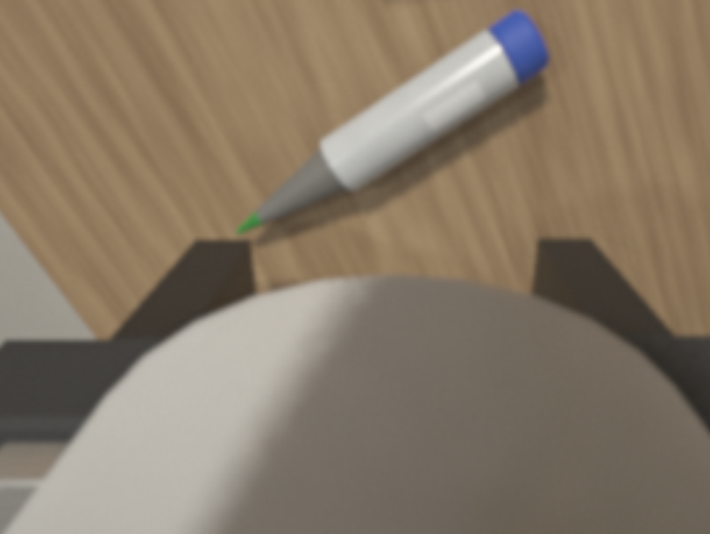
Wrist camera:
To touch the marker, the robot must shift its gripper 0.5 centimeters right, 3.3 centimeters up and 1.1 centimeters forward.
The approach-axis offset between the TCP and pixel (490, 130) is 2.6 centimeters.
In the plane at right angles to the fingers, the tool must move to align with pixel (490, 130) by 2.5 centimeters right and 2.6 centimeters up.
